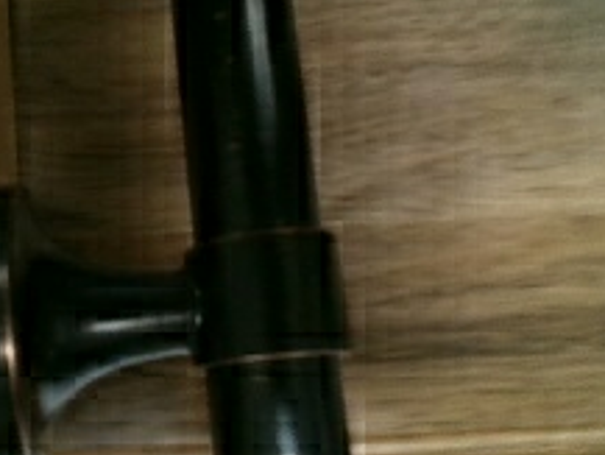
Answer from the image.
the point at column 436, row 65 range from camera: 8.9 in
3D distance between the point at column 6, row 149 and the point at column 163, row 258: 1.8 in
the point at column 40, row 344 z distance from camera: 5.5 in
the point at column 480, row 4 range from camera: 9.1 in
